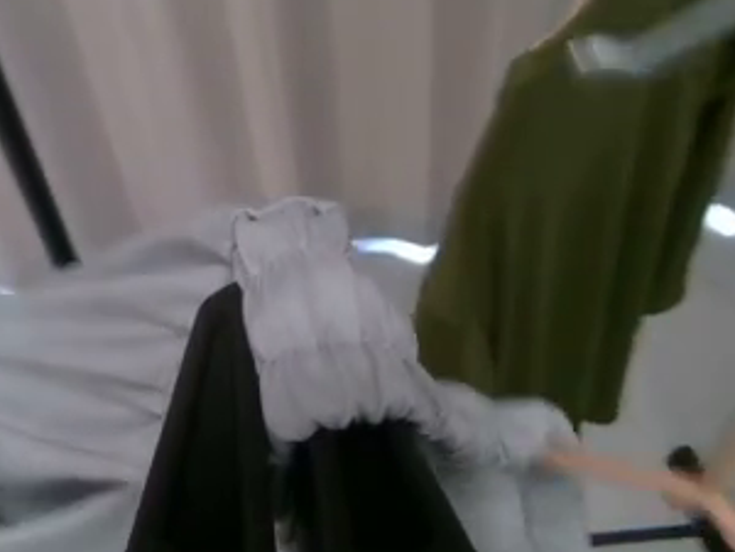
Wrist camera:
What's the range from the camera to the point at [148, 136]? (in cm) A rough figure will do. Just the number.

136

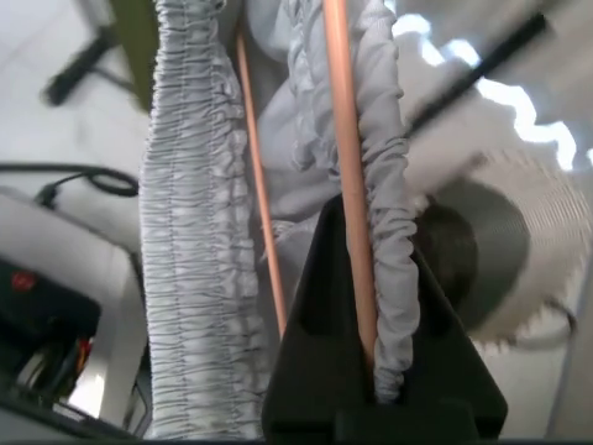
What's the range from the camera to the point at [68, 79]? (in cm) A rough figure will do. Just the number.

102

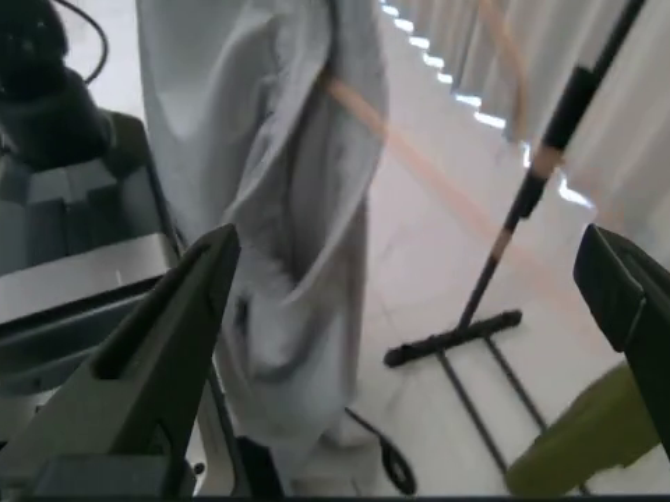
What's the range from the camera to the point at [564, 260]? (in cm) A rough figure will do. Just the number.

138

